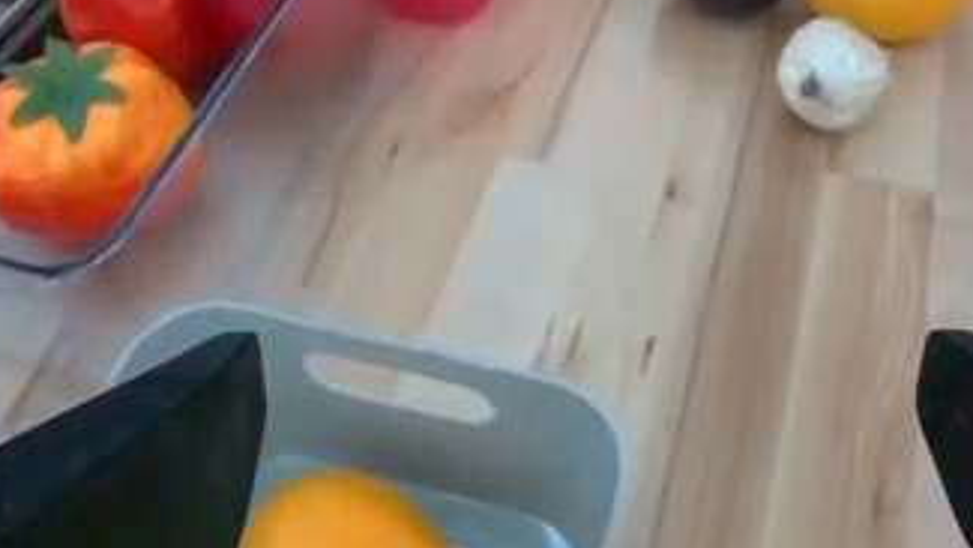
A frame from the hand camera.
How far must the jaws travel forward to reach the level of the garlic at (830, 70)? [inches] 11.5 in.
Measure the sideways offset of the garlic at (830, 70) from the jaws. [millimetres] Right by 121 mm.
